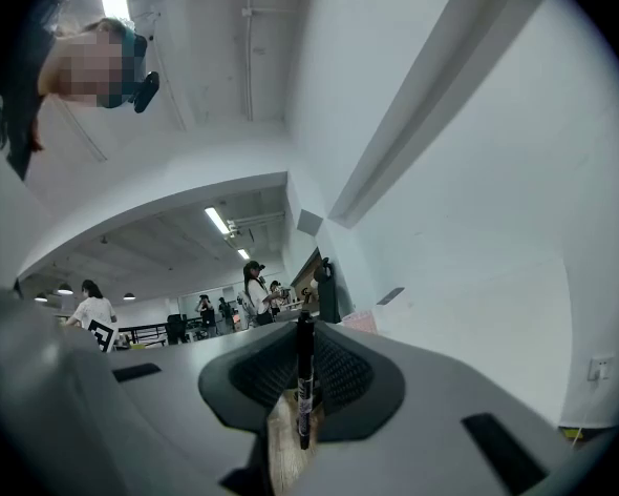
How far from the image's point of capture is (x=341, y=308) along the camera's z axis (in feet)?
4.49

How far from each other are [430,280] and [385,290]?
404 mm

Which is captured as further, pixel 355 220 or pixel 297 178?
pixel 297 178

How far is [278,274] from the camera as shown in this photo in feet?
16.63

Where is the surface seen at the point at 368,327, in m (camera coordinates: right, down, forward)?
(0.163, 0.219, 0.395)

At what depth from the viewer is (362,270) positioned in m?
1.22

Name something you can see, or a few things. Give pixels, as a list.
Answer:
- black marker (303, 384)

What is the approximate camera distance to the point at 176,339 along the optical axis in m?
2.60

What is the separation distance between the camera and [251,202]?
341.8 centimetres

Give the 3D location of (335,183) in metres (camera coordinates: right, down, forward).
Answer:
(0.176, -0.443, 1.033)

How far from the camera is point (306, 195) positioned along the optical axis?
135.4cm

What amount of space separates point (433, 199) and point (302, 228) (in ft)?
4.00

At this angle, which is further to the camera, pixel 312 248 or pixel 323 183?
pixel 312 248

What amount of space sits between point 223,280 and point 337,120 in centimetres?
540.7

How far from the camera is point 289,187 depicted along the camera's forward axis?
1594 mm

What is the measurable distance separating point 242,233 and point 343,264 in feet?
11.73

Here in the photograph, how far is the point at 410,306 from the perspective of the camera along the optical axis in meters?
0.57

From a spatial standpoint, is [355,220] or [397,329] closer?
[397,329]
